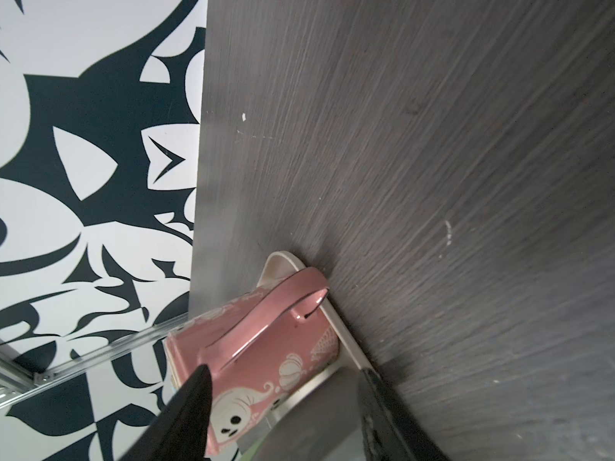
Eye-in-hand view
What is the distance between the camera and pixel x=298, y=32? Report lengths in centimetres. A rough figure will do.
18 centimetres
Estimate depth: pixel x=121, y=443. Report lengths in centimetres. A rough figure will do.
61 centimetres
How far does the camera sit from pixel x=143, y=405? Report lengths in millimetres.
675 millimetres
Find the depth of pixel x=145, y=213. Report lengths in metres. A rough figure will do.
0.46 metres
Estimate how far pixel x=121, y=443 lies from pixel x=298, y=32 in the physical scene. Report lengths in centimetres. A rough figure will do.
91 centimetres
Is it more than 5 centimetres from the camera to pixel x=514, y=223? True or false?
true
